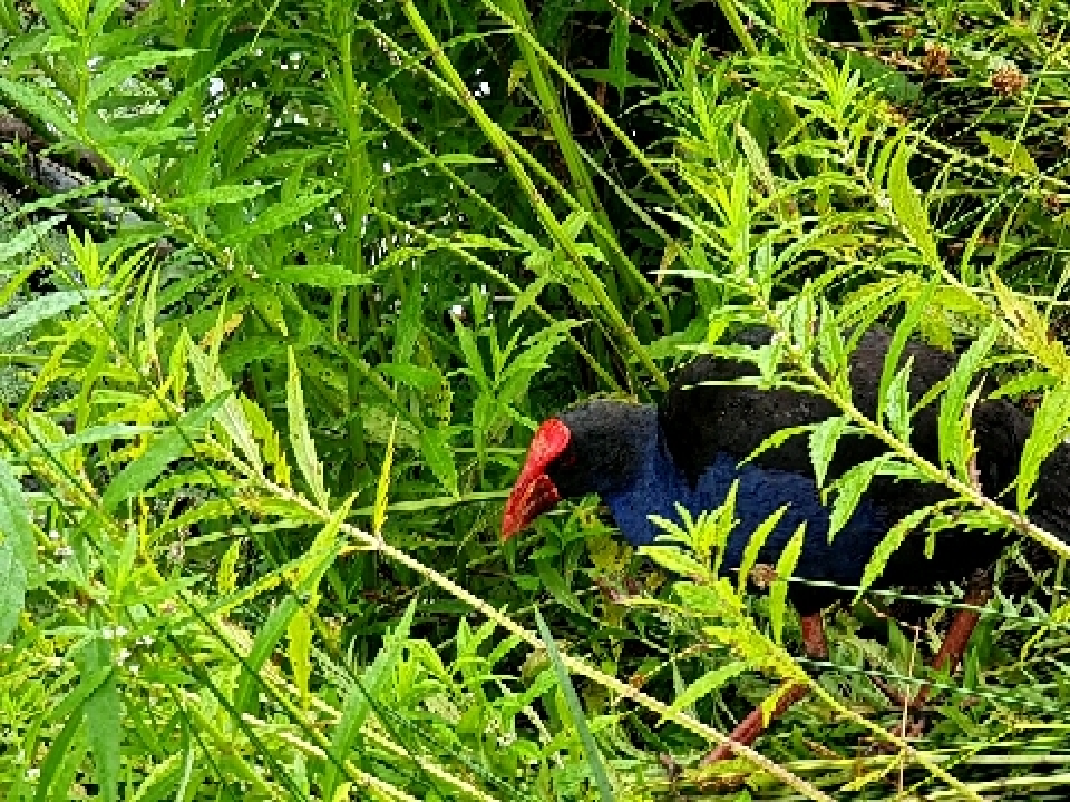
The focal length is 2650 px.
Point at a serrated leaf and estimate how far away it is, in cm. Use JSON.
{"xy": [304, 435], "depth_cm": 114.5}
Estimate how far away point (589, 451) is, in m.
1.66
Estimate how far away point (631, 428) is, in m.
1.67
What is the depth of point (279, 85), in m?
1.49
